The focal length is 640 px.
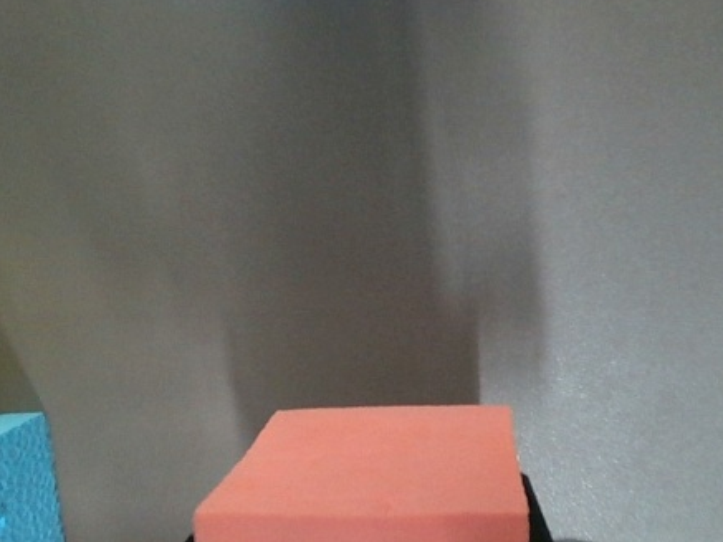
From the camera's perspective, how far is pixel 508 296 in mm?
192

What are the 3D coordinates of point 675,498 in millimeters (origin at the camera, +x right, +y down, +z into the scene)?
(98, 71, 191)

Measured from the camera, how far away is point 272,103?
0.645ft

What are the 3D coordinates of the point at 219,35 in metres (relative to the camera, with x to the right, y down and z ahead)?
(-0.042, -0.071, 0.197)

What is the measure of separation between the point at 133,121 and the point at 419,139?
88mm

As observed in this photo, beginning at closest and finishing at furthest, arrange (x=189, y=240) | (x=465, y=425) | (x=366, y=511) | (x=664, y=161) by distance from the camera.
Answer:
(x=366, y=511) → (x=465, y=425) → (x=664, y=161) → (x=189, y=240)

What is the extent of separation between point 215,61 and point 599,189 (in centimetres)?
12.2

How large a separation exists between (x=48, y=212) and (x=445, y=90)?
0.129 metres

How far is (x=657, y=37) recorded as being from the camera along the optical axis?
0.588ft

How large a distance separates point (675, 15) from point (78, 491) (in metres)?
0.239

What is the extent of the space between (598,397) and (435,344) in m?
0.053

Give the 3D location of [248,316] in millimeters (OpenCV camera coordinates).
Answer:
(-34, 14, 204)

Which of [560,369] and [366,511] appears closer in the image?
[366,511]

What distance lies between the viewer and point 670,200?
18.3 centimetres

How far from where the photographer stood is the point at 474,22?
0.610 ft

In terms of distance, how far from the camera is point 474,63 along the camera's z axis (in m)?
0.187

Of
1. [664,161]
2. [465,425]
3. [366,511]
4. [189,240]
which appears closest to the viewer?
[366,511]

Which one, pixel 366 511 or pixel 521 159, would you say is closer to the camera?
pixel 366 511

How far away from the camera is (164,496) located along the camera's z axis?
0.700ft

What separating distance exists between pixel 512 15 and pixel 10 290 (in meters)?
0.178

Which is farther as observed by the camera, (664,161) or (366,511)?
(664,161)

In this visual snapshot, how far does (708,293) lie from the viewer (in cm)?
18.4

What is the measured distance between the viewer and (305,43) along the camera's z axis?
0.193 m
